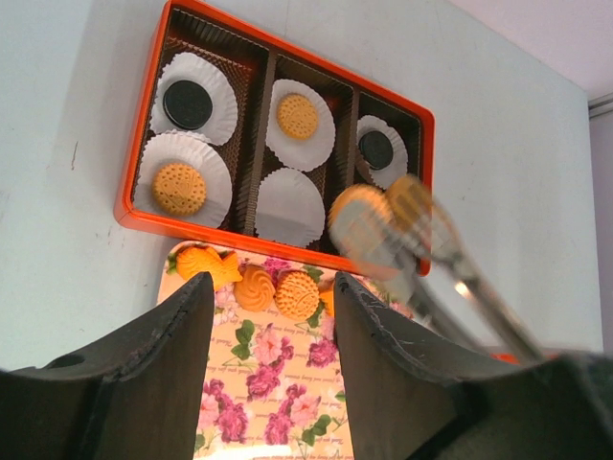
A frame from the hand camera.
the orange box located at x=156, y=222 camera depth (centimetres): 31.2
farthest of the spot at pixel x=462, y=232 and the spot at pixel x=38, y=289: spot at pixel x=462, y=232
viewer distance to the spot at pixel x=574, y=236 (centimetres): 74.3
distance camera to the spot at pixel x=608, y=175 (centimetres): 84.1
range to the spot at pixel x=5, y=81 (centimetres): 30.8
